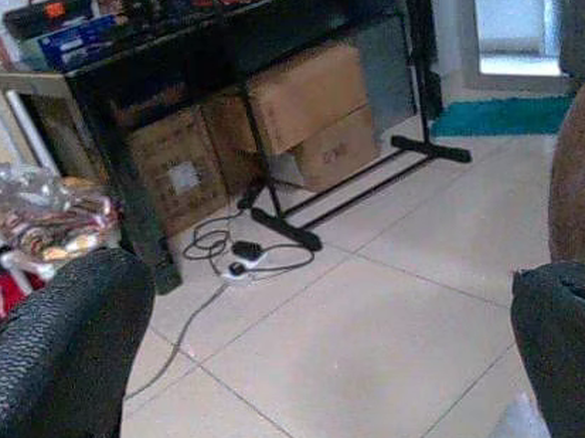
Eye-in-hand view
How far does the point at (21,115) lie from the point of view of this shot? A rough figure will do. 1.6m
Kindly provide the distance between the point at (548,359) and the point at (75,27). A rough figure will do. 1.8m
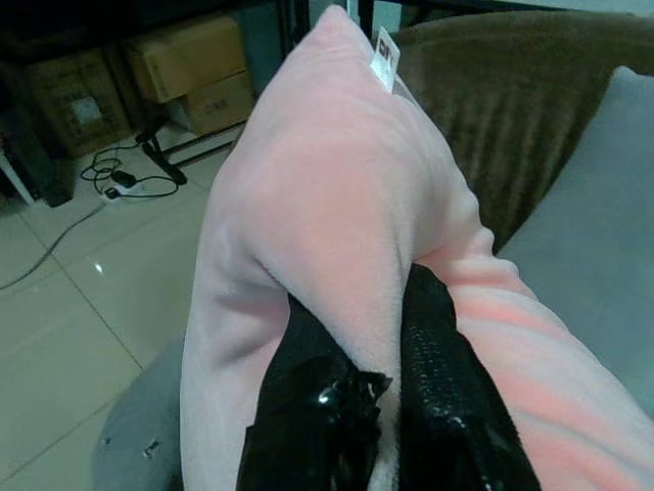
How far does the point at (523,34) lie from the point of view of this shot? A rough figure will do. 0.6m
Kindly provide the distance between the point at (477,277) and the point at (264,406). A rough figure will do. 0.1m
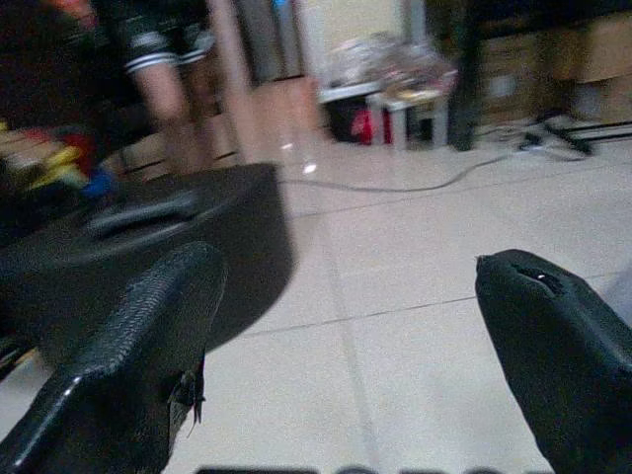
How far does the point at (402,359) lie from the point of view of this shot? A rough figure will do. 0.9m
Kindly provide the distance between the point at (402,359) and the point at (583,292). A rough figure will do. 0.8m
